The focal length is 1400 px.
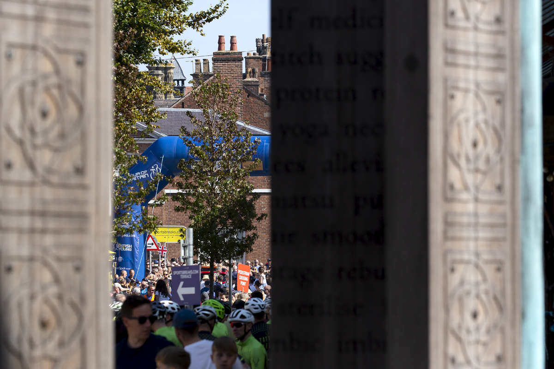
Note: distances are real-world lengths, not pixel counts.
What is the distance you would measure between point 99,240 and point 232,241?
133 feet

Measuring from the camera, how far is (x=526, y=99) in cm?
406

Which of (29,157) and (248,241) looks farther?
(248,241)

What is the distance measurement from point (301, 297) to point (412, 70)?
75 centimetres

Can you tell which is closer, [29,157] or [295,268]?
[29,157]

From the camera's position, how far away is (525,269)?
4.07 meters

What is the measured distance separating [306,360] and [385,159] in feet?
2.10

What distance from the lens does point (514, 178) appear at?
3965 mm

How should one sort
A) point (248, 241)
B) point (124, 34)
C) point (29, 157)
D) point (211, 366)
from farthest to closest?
point (248, 241) → point (124, 34) → point (211, 366) → point (29, 157)

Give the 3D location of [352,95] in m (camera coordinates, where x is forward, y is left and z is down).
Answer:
(4.12, -0.22, -0.26)

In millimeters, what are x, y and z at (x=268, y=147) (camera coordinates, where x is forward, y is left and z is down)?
(54156, 331, -1441)

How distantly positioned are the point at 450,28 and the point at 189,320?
9.23m

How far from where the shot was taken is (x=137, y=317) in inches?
424

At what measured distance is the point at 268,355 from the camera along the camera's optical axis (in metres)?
16.2

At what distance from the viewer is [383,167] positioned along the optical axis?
4.10m

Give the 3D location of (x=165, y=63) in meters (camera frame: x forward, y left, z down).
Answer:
(37.47, 2.99, -3.25)

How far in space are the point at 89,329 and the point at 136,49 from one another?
3103 centimetres

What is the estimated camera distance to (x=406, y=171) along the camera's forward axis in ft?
12.6

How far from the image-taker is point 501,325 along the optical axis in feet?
12.9

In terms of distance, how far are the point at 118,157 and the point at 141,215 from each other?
11.7 feet

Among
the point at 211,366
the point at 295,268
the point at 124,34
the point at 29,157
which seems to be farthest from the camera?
the point at 124,34

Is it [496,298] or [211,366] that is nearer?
[496,298]

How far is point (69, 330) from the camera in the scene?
3.43 m
